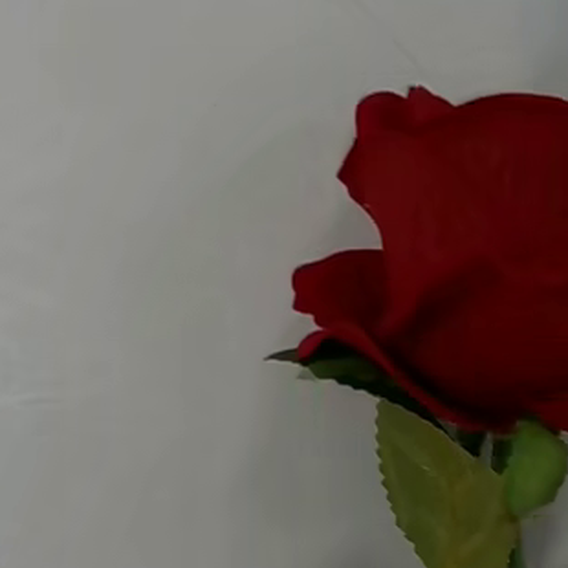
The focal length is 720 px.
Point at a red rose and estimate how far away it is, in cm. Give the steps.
Location: (504, 259)
Edges: (540, 98), (540, 418)
Size in the image = 418 - 98 = 320 px
Physical size ≈ 5.3 cm
Distance from the camera = focal length × physical size / size in the image = 720 × 5.3 / 320 = 11.9 cm
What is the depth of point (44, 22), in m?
0.182
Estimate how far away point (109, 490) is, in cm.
17.6
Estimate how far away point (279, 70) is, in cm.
18.4
